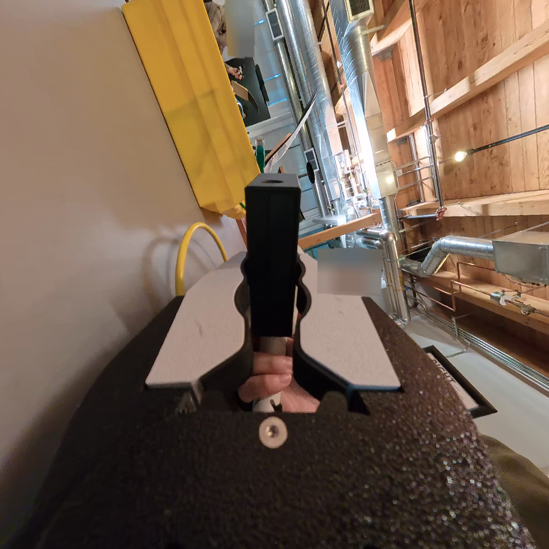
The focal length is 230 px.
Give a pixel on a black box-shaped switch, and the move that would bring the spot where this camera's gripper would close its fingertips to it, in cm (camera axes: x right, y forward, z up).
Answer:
(272, 237), offset (-0.1, -4.0, 0.6)

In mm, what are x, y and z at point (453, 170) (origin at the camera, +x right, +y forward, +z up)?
(2438, 3144, 1415)

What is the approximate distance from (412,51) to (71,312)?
188.22 inches

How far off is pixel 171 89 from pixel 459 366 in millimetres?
3872

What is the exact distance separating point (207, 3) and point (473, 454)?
413.1 cm

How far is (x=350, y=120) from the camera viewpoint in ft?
14.82

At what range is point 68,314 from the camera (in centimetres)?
9.4

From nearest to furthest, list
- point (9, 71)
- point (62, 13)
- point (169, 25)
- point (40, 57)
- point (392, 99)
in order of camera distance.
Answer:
point (9, 71)
point (40, 57)
point (62, 13)
point (169, 25)
point (392, 99)

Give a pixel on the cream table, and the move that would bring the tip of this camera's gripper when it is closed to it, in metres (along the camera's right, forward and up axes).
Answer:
[74, 148], offset (-0.112, -0.014, 0.060)

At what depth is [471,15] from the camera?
2336mm

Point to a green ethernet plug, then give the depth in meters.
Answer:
(260, 153), 0.338 meters

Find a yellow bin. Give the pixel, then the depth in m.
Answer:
(190, 104), 0.315 m

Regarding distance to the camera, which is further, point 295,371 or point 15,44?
point 15,44

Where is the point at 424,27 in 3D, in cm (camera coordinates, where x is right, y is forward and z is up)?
(186.5, 286.9, 307.2)

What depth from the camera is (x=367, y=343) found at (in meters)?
0.07

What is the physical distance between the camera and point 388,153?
3.39 metres

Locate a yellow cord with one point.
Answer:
(181, 255)

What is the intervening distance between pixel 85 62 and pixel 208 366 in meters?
0.25

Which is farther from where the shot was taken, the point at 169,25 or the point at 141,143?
the point at 169,25

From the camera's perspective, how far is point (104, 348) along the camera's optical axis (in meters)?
0.10

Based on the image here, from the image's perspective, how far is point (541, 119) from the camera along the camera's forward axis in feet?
6.82

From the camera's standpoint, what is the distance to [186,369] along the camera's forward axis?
6.6cm
